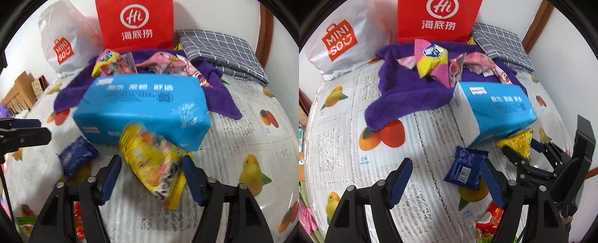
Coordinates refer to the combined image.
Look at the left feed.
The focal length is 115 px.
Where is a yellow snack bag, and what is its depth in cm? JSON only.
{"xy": [155, 166], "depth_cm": 9.5}
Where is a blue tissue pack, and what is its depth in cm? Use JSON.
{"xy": [142, 110], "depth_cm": 10.6}
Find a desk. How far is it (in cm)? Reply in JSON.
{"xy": [243, 135], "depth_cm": 14.6}
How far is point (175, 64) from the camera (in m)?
0.209
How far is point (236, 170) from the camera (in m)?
0.114
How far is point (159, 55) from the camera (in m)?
0.202
